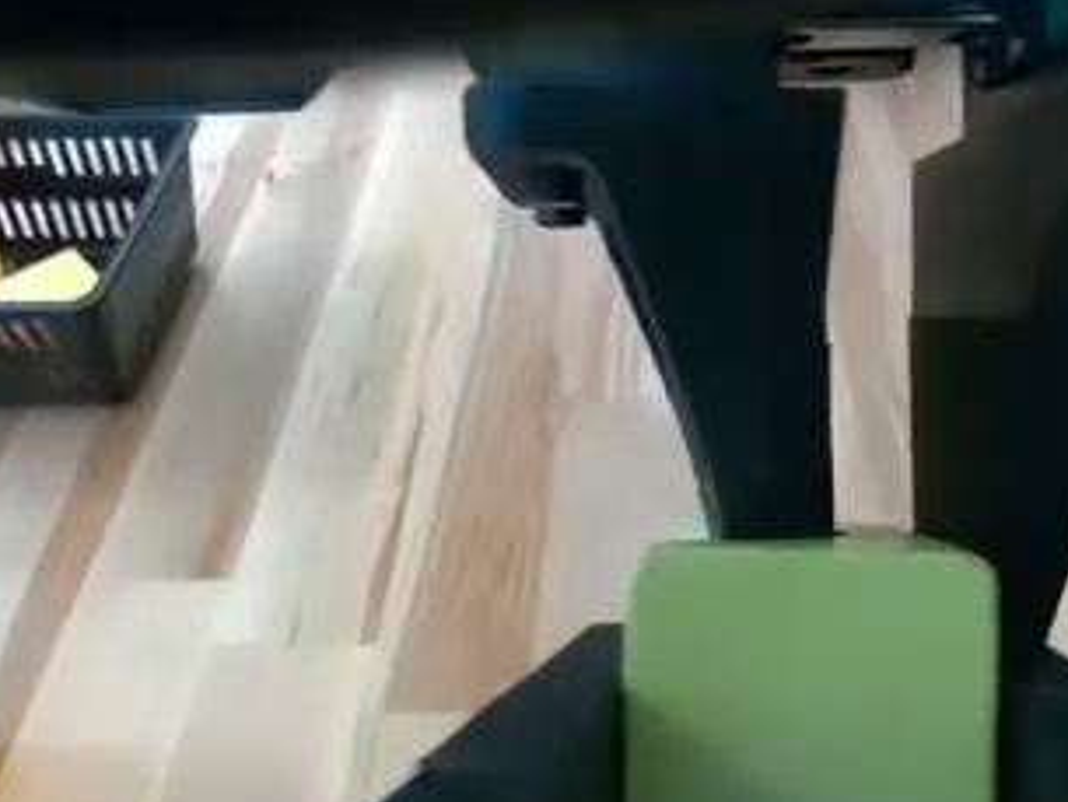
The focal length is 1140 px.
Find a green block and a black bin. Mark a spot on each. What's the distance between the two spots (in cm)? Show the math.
Green block: pixel (807, 646), depth ≈ 9.0 cm
Black bin: pixel (50, 180), depth ≈ 40.9 cm
Difference in the image plane ≈ 27.4 cm
Depth difference = 40.9 - 9.0 = 31.9 cm
Straight-line distance = √(difference in the image plane² + depth difference²) = √(27.4² + 31.9²) = 42.1 cm
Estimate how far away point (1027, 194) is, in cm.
10.6
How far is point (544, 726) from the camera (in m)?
0.081
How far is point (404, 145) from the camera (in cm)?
48.4
